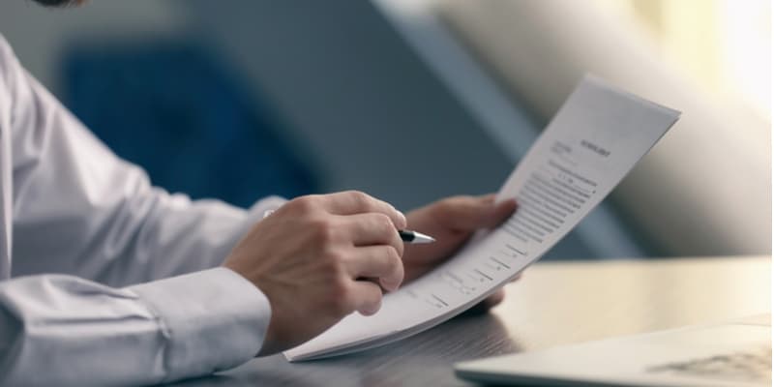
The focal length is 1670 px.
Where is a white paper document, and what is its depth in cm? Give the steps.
Location: (537, 219)
Edges: (287, 358), (650, 103)
Size in pixels = √((650 − 287)² + (358 − 103)²) = 444 px
Real size ≈ 27.2 cm
Distance from the camera = focal length × real size ÷ size in pixels = 1670 × 27.2 ÷ 444 = 102.3 cm
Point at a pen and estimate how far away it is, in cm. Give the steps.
Location: (402, 233)
Edges: (263, 212), (433, 241)
Size in pixels = √((433 − 263)² + (241 − 212)²) = 172 px
Real size ≈ 10.3 cm
Distance from the camera = focal length × real size ÷ size in pixels = 1670 × 10.3 ÷ 172 = 100.0 cm
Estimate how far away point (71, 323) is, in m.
0.875
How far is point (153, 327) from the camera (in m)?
0.883
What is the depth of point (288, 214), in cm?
95.7
